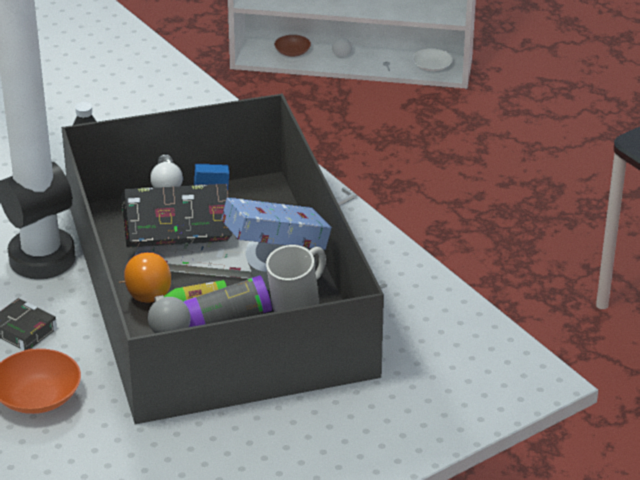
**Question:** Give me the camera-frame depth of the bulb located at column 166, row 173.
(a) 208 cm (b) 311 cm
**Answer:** b

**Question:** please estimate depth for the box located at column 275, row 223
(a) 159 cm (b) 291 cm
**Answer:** b

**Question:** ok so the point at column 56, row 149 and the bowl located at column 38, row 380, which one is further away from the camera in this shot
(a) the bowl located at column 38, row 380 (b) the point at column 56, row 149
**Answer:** b

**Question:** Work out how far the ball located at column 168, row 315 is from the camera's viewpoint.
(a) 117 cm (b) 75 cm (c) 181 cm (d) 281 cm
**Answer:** d

